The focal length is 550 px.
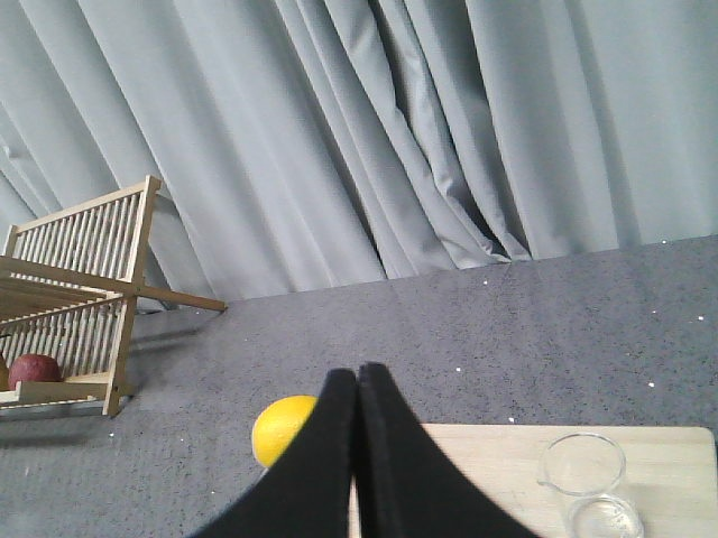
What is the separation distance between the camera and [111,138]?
947 mm

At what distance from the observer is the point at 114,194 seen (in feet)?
3.193

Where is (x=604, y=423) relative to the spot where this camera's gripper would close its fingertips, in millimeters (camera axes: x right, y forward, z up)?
(195, 333, -103)

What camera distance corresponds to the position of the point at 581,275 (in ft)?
2.170

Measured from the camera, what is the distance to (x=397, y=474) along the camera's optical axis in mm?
75

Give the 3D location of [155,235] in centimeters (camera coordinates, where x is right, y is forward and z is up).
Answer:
(-38.3, 101.7, 4.0)

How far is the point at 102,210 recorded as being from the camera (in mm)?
1002

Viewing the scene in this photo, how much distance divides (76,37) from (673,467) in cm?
96.4

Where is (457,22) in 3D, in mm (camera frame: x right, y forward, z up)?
(109, 639, 271)

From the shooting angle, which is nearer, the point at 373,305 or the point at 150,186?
the point at 373,305

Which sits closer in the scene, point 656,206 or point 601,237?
point 656,206

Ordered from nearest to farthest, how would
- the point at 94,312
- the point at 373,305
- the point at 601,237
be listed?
the point at 601,237, the point at 373,305, the point at 94,312

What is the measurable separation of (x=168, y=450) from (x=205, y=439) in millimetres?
53

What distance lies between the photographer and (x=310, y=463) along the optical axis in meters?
0.078

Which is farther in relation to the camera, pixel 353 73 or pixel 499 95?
pixel 353 73

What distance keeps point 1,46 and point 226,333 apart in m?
0.605

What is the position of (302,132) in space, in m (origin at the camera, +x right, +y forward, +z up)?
(-0.088, 0.799, 0.181)

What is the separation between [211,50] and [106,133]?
0.900 feet

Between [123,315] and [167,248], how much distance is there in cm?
21.1

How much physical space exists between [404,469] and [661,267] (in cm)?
62.7

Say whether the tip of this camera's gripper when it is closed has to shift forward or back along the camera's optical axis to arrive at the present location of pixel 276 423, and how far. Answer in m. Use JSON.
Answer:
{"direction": "forward", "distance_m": 0.375}

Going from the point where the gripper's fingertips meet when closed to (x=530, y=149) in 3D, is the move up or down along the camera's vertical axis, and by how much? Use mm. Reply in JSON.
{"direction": "up", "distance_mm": 163}

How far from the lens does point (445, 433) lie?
0.484 meters

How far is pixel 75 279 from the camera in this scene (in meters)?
0.780

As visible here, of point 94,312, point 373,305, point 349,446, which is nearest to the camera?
point 349,446

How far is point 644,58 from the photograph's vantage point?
58.9 centimetres

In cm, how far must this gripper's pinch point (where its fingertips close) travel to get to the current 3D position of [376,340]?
59.9
